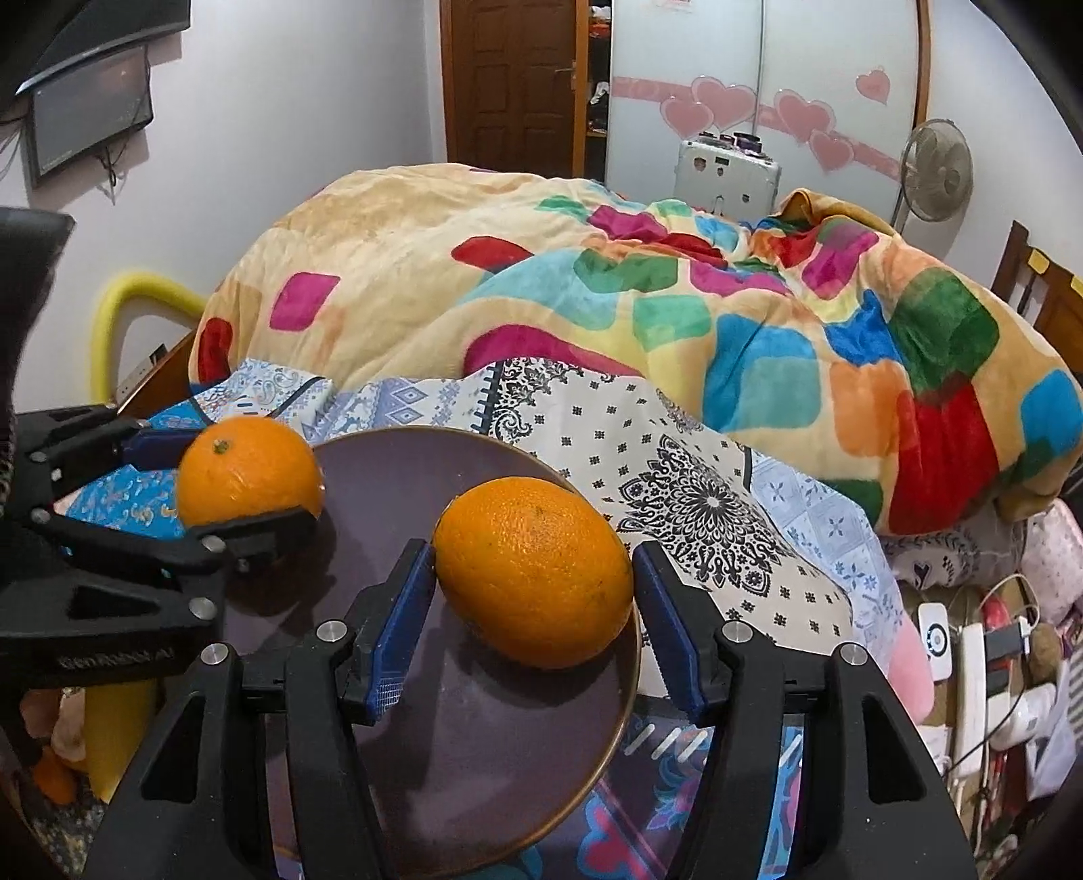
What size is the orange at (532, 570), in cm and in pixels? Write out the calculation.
Physical size ≈ 4.7 cm
Edges: (474, 632), (592, 508)
Size in the image = √((592 − 474)² + (632 − 508)²) = 171 px
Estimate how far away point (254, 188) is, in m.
1.03
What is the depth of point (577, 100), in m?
1.27
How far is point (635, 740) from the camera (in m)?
0.12
